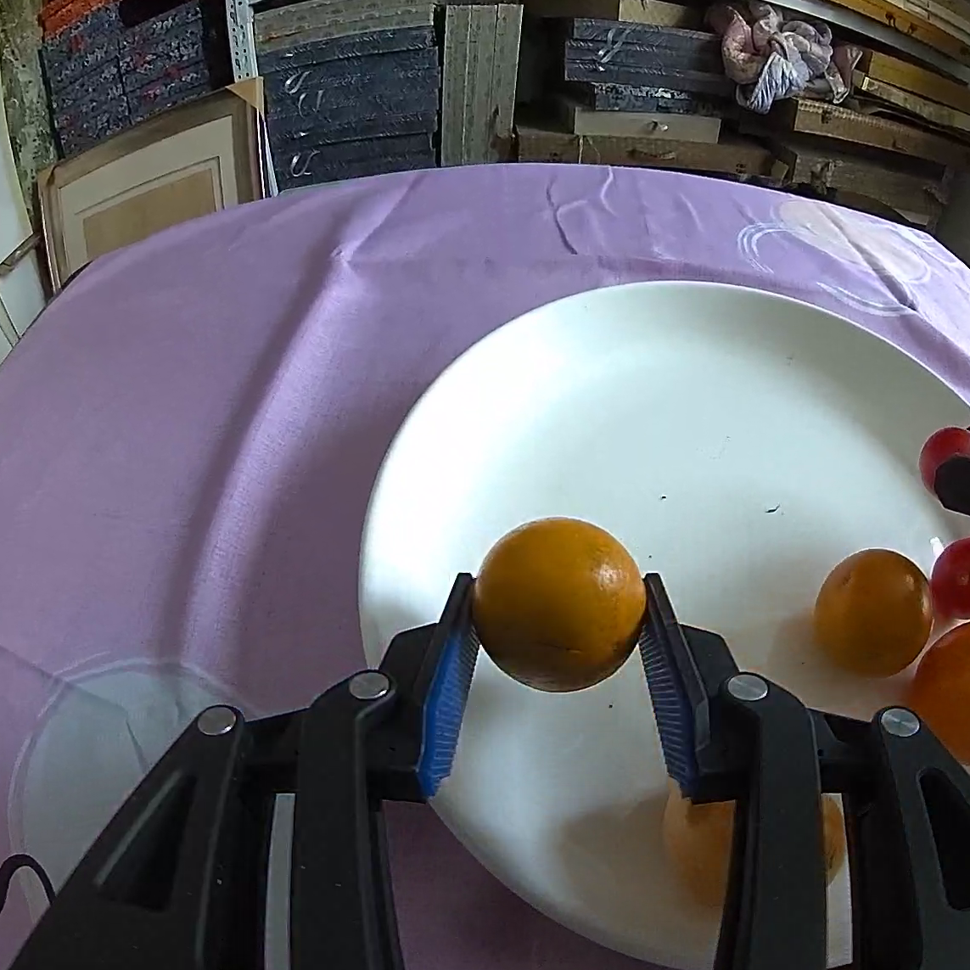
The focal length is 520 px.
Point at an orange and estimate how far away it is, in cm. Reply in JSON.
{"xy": [559, 599], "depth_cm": 9.5}
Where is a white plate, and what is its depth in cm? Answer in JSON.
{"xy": [738, 434], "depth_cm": 20.6}
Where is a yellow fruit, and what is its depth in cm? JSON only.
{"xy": [871, 614], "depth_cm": 12.3}
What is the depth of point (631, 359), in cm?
21.6
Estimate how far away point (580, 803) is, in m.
0.112
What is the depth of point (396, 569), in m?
0.131
